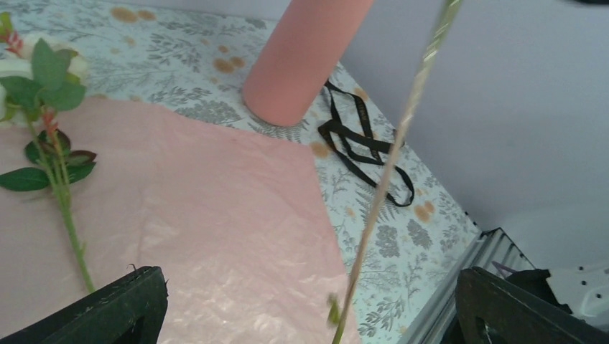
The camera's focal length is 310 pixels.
<question>Is the white flower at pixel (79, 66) at a distance of more than 11 inches from the gripper's fingertips, in a straight line? Return a boolean.</question>
<answer>True</answer>
<question>If the white flower stays put, which way does the vase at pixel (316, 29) go to reach it, right or left?</question>
<answer>Left</answer>
<question>Down or up in the image: which way moves the gripper toward the vase?</question>
<answer>Up</answer>
